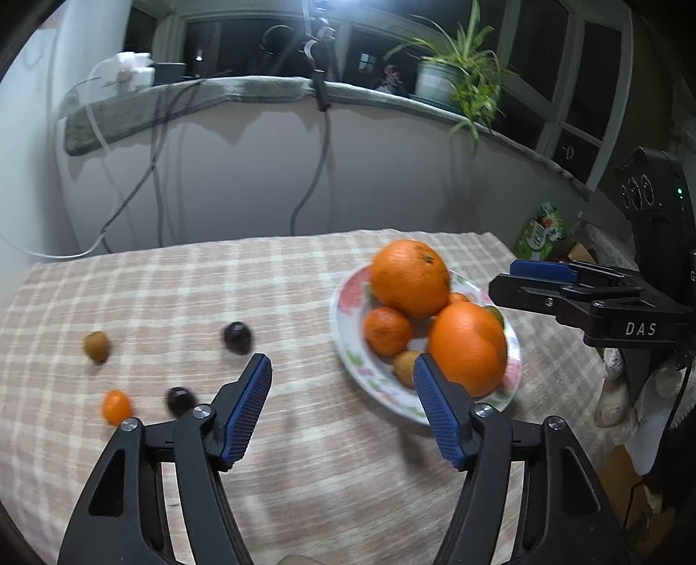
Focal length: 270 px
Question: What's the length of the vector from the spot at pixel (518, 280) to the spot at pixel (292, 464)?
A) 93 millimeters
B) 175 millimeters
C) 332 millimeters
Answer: B)

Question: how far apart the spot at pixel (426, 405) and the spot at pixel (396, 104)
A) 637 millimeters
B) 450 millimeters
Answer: B)

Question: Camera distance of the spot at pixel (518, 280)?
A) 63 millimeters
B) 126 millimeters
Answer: B)

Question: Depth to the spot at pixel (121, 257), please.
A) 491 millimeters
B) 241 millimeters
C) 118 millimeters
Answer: B)

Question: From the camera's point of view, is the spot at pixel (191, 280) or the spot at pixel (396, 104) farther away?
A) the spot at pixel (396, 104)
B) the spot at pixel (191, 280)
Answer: A)

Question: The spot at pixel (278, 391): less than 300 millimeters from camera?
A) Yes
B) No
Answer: A)

